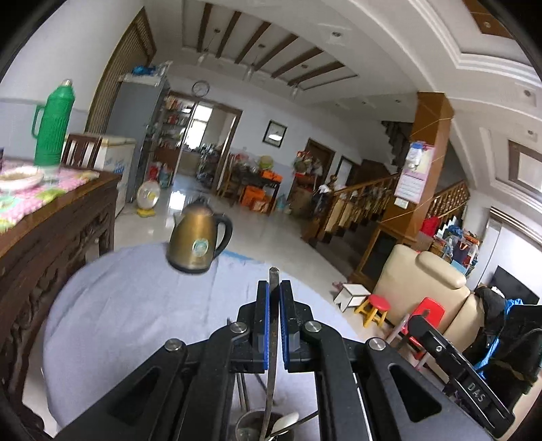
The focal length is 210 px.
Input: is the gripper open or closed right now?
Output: The gripper looks closed, with its two fingers together around a thin wooden stick.
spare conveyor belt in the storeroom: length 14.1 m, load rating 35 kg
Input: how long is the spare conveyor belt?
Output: 14.1 m
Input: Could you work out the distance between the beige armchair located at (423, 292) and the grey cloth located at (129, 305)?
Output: I get 6.4 feet.
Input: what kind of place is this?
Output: It's inside a house, in a large room with a staircase and white walls.
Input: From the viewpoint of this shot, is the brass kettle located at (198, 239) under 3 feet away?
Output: yes
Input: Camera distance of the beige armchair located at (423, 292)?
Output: Looks like 4.5 feet.
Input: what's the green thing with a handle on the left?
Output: a green jug
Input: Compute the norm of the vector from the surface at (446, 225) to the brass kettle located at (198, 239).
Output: 13.9 feet or so.
